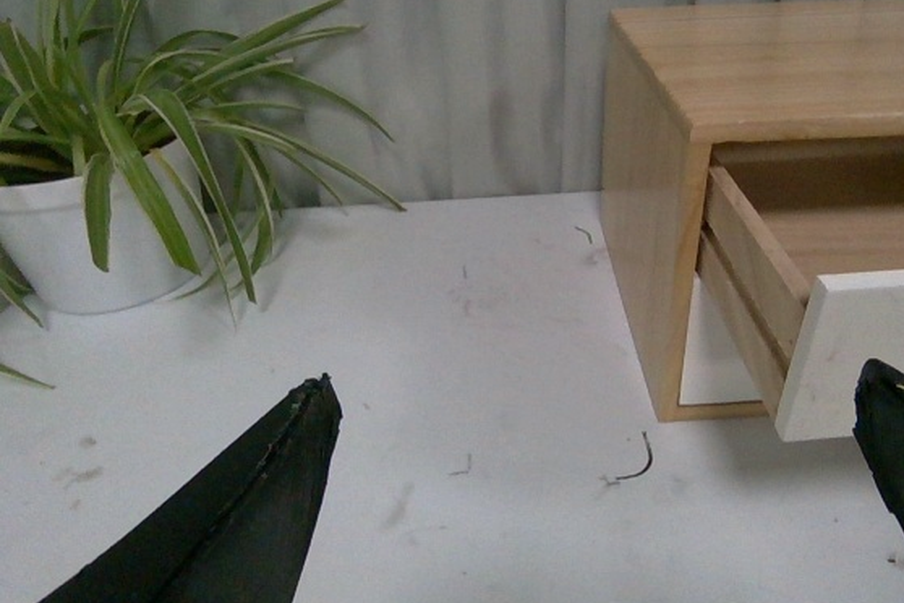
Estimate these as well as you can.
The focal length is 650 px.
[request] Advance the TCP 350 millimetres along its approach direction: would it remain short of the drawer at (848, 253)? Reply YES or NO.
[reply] NO
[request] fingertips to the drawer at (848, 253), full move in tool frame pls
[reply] right by 186 millimetres, down by 131 millimetres, forward by 244 millimetres
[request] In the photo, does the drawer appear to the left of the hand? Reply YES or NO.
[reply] NO
